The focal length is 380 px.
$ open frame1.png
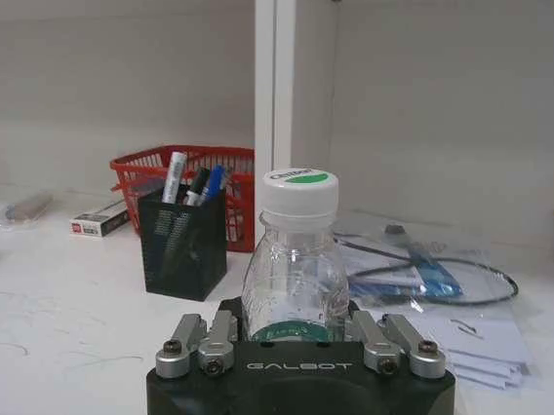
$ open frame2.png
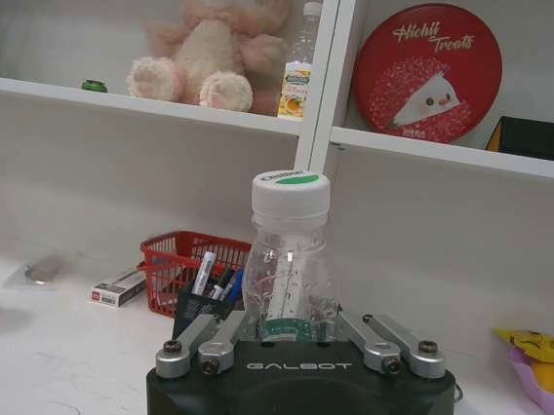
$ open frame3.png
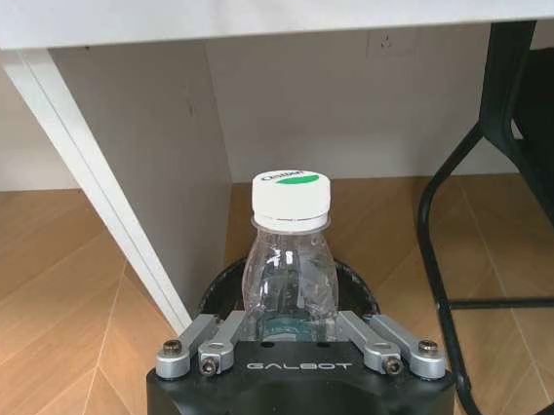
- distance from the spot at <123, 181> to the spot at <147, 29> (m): 0.167
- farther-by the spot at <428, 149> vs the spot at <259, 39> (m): 0.218
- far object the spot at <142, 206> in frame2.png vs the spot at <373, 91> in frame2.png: spot at <142, 206> in frame2.png
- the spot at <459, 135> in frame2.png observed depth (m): 0.600
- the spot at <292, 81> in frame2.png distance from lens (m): 0.529
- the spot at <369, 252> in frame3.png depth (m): 0.889
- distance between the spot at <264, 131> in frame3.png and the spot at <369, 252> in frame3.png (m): 0.380
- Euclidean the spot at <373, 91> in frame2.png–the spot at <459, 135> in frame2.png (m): 0.147
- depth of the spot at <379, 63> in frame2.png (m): 0.614
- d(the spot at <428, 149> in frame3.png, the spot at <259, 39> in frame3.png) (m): 0.507
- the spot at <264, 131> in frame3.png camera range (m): 0.925
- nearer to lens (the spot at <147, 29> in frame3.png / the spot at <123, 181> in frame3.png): spot at <147, 29> in frame3.png
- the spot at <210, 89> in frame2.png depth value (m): 0.548
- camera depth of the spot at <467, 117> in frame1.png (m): 0.549
